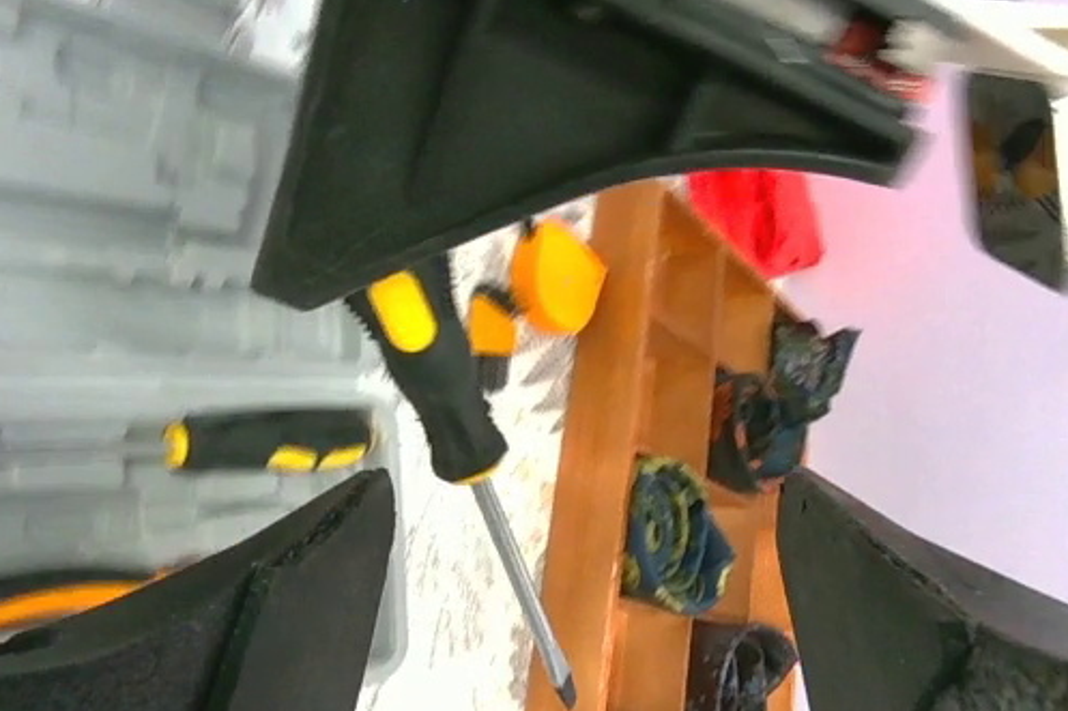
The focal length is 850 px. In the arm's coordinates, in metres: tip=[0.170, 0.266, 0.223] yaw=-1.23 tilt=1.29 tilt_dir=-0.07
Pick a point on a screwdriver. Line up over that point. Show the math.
Screwdriver: at (409, 314)
Spot straight below the gripper: (71, 519)
Offset right in the picture ≈ -0.009 m, after correcting for the viewing angle (in raw pixels, the point is right of the landing spot)
Offset up in the picture ≈ 0.037 m
Picture right, in the arm's axes = (cos(yaw), sin(yaw)) = (cos(-1.23), sin(-1.23)) = (0.334, -0.942)
Picture up, in the arm's axes = (-sin(yaw), cos(yaw)) = (0.942, 0.334)
Move = offset right * picture right + offset up * picture up = -0.009 * (0.334, -0.942) + 0.037 * (0.942, 0.334) = (0.032, 0.021) m
Goal = tip + move = (0.170, 0.266) + (0.032, 0.021) = (0.202, 0.287) m
Distance to move = sqrt(0.032^2 + 0.021^2) = 0.038 m
Lined up before the move (within 0.02 m)? 0.038 >= 0.02, so no
